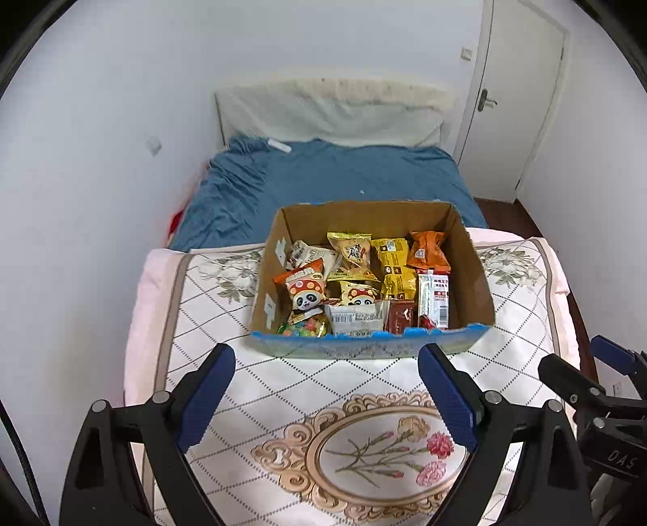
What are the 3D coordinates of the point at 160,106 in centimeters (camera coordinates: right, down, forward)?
(-68.9, -70.1, 70.3)

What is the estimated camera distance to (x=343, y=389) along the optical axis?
35.3 centimetres

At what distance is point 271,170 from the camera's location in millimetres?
1243

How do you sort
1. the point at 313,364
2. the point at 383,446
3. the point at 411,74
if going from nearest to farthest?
the point at 383,446 → the point at 313,364 → the point at 411,74

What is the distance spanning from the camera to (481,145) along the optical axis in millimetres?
1445

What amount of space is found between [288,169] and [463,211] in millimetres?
924

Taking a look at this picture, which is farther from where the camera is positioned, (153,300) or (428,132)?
(428,132)

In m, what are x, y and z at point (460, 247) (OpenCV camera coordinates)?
(0.238, -0.043, 0.385)

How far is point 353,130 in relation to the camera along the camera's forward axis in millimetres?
1377

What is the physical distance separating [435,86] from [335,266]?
1.531 m

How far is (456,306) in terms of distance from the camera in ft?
1.298

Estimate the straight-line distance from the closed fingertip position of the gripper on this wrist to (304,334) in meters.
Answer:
0.253

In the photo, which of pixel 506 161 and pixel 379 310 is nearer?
pixel 379 310

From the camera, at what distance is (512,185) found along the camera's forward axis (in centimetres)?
170.2

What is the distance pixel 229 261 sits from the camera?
0.453 metres

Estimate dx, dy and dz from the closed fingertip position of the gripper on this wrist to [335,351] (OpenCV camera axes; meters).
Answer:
(0.016, 0.076, 0.205)

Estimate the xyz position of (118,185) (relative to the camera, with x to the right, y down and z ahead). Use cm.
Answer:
(-69.1, -29.2, 58.5)

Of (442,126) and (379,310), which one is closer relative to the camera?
(379,310)

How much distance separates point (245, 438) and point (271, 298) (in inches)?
8.76

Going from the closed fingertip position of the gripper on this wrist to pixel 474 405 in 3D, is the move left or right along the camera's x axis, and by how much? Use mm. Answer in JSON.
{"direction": "right", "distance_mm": 52}

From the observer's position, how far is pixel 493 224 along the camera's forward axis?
165.4 centimetres

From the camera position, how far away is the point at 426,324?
0.363m

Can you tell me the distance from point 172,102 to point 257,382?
1.186 meters

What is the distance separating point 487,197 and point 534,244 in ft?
6.170

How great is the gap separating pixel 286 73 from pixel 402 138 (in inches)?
33.16

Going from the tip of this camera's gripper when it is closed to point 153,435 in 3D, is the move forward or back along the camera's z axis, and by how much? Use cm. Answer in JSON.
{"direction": "back", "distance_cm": 8.0}

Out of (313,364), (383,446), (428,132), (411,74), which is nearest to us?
(383,446)
